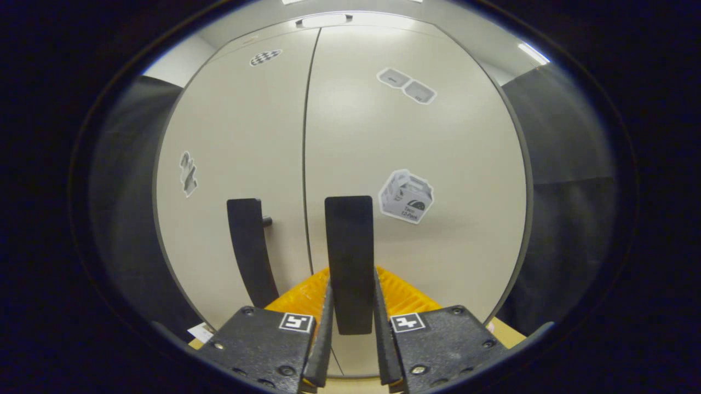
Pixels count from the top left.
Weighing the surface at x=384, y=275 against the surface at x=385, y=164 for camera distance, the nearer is the surface at x=384, y=275.
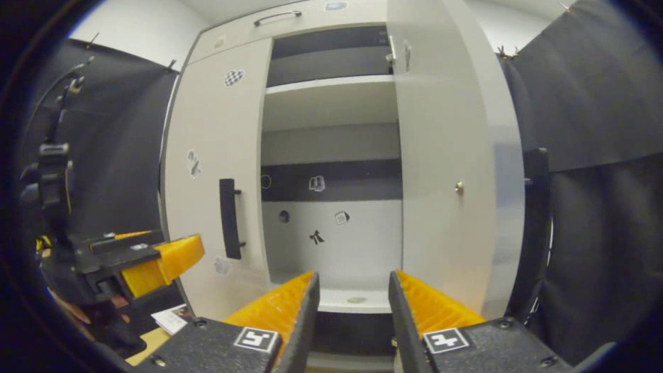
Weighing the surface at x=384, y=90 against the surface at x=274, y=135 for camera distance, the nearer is the surface at x=384, y=90.
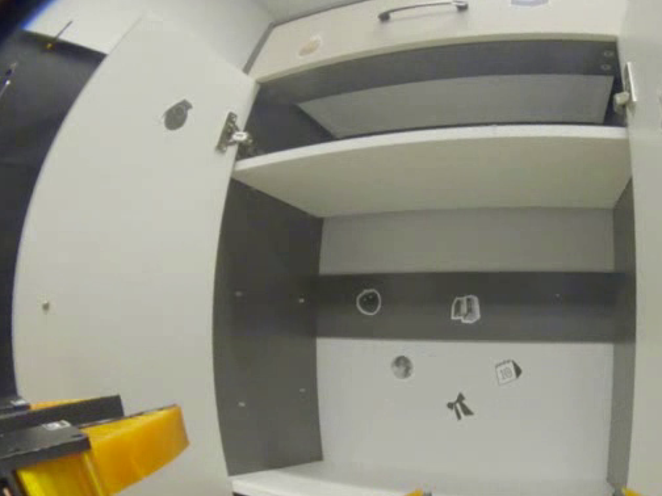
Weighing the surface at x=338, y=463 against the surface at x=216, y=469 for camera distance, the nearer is the surface at x=216, y=469.
